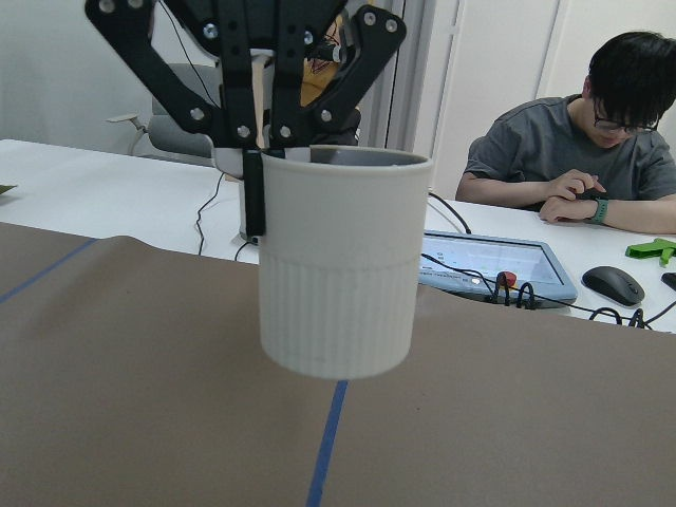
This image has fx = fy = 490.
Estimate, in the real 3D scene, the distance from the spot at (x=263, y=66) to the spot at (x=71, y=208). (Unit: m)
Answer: Close to 0.978 m.
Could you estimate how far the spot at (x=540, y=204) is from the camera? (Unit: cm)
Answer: Maybe 127.7 cm.
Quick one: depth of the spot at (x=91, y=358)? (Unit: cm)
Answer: 47.3 cm from the camera.
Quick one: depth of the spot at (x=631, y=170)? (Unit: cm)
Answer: The depth is 128.6 cm.
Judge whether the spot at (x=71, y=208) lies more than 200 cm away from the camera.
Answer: no
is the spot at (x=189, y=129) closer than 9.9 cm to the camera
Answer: no
